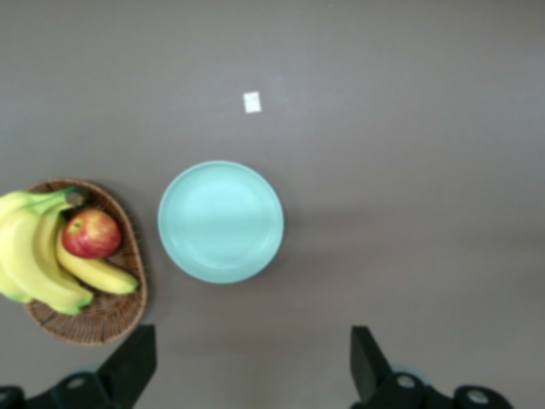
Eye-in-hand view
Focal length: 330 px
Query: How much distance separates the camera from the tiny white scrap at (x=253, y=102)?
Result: Around 517 mm.
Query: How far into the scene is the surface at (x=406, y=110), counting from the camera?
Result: It's 521 mm away.
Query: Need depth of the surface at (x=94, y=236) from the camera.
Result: Around 474 mm.
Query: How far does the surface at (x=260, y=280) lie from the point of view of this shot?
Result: Close to 567 mm.
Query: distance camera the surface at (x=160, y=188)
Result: The depth is 538 mm.
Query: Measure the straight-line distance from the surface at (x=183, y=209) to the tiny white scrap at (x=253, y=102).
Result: roughly 206 mm
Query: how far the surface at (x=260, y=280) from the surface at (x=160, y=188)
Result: The distance is about 226 mm.
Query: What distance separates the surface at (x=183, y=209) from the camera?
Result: The camera is 540 mm from the surface at (x=183, y=209).
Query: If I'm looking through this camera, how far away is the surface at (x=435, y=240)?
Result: Somewhere near 558 mm.
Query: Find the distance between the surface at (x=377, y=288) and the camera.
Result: The depth is 572 mm.
